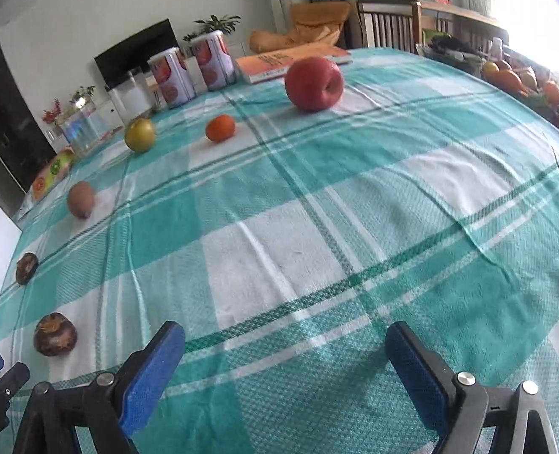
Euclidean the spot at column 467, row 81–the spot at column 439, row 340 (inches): 18.0
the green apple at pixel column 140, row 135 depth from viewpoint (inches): 12.0
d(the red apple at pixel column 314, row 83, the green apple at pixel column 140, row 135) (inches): 9.2
